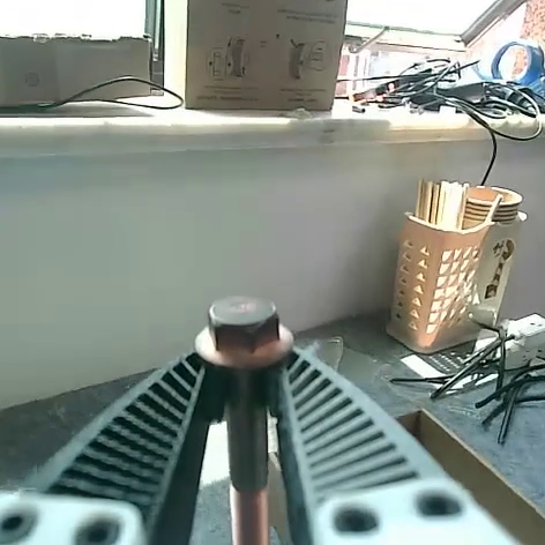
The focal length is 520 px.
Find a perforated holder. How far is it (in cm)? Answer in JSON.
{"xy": [439, 259], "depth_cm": 57.9}
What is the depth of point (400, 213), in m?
0.684
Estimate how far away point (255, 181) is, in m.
0.548
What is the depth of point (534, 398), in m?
0.548
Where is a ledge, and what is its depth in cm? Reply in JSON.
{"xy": [80, 129], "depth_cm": 40.7}
